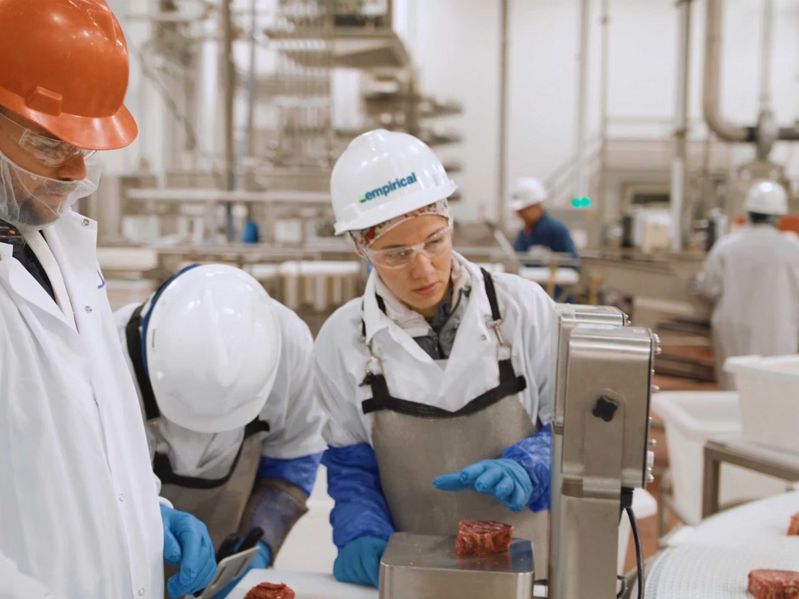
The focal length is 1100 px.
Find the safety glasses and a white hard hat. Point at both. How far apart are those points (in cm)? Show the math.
Safety glasses: pixel (411, 251), depth: about 202.2 cm
White hard hat: pixel (210, 347), depth: about 189.3 cm
Offset across the image: about 38.9 cm
Depth offset = 202.2 - 189.3 = 12.9 cm
Total distance = sqrt(offset across the image^2 + depth offset^2) = sqrt(38.9^2 + 12.9^2) = 41.0 cm
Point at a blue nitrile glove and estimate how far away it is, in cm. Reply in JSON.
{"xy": [491, 481], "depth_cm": 182.6}
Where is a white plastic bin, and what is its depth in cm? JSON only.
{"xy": [690, 447], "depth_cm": 299.5}
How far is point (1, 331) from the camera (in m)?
1.593
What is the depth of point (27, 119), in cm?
160.9
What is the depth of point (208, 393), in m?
1.913
